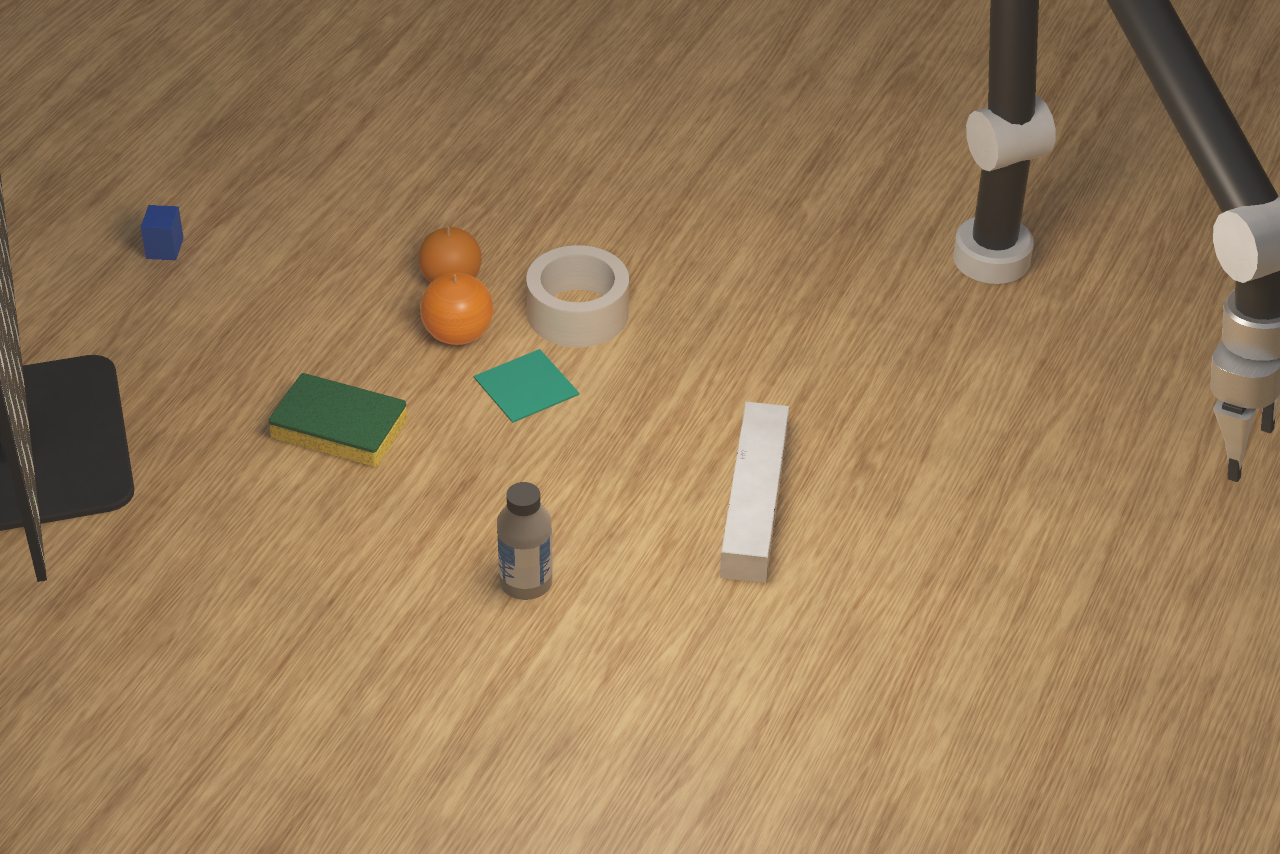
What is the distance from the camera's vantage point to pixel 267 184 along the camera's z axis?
257.6 centimetres

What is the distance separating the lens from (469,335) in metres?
2.359

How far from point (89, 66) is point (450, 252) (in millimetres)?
601

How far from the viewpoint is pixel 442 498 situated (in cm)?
223.2

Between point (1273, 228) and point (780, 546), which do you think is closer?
point (1273, 228)

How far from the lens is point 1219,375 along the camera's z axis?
2037 millimetres

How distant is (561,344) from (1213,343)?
66.8cm

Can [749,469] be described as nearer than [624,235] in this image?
Yes

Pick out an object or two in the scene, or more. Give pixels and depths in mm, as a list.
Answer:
- bottle (524, 543): 2088 mm
- sponge (338, 419): 2271 mm

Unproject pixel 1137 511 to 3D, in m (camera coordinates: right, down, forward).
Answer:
(0.473, 0.080, 2.230)

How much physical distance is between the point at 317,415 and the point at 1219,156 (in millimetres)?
881

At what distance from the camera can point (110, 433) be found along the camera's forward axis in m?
2.276

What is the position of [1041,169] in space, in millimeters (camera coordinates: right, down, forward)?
(447, -287, 2613)

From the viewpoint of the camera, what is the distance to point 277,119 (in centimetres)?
266.2

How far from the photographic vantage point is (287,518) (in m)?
2.210

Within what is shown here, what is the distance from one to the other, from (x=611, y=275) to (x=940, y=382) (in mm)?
354

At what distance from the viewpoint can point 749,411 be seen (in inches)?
89.42

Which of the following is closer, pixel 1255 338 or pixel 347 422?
pixel 1255 338
